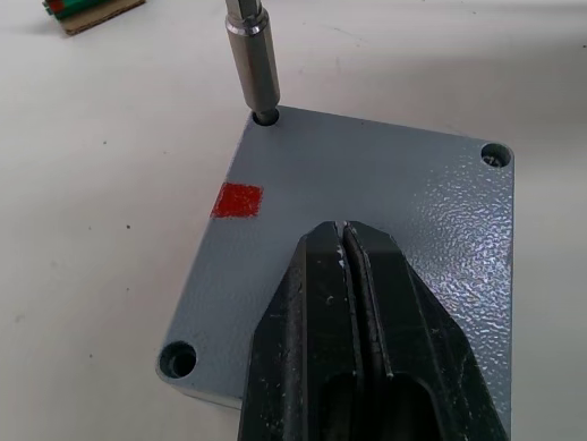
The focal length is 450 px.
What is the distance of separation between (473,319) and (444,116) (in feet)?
0.349

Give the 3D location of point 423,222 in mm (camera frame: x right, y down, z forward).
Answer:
(32, 1, 108)

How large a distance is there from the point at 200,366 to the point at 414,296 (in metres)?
0.048

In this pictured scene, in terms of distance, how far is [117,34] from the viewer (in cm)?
20.6

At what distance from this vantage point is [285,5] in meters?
0.216

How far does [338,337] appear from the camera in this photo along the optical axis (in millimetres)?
64

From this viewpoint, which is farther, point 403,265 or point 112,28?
point 112,28

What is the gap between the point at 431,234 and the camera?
106 mm

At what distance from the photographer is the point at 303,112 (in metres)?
0.126

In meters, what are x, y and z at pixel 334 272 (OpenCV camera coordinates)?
(0.007, 0.009, 0.075)

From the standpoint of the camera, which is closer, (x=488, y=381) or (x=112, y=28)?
(x=488, y=381)

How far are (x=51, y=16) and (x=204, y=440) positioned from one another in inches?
8.20

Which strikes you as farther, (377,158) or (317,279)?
(377,158)

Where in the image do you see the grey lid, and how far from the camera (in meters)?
[389, 185], 0.113 meters

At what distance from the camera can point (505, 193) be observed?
0.111 meters

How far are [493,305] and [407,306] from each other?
1.56 inches

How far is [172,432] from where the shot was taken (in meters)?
0.124

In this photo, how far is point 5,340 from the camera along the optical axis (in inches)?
5.53
